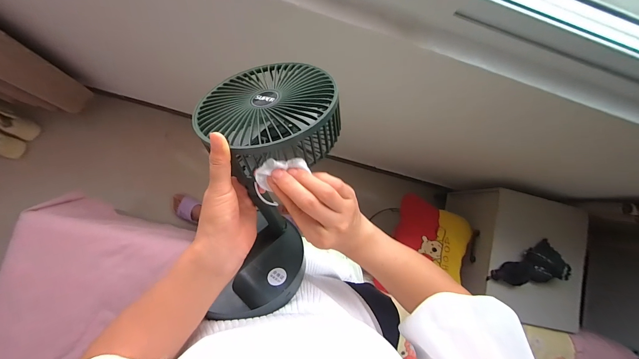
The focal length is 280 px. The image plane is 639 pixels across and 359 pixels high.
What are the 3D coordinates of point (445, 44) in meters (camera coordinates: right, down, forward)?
(0.250, -0.269, 0.559)

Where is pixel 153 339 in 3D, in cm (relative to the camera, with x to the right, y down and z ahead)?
(-16.5, 15.9, 27.8)

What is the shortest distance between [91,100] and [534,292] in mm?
1917

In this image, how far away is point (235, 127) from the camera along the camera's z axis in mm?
312

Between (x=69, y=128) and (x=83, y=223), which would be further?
(x=69, y=128)

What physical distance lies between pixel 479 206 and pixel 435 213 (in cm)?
16.4

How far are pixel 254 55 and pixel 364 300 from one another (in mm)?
1123

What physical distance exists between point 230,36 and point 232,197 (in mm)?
1094

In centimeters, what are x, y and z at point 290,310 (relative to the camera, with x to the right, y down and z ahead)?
(-3.6, 16.1, 34.6)

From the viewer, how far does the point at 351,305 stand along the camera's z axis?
0.411 metres

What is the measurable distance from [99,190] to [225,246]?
1.520m

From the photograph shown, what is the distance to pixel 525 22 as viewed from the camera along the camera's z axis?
1.503ft

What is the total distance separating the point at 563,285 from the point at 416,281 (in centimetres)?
103.2

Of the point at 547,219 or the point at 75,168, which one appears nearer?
the point at 547,219

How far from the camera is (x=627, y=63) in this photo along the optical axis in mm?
556

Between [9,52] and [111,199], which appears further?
[111,199]

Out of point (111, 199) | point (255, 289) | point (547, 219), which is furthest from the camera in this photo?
point (111, 199)

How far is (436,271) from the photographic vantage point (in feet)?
1.270

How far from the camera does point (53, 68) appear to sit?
953mm

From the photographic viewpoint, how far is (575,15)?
587 millimetres

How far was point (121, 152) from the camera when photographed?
4.452 ft

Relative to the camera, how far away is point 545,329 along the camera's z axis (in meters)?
1.050

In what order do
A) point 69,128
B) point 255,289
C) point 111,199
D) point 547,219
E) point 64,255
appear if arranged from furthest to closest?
point 111,199
point 69,128
point 547,219
point 64,255
point 255,289
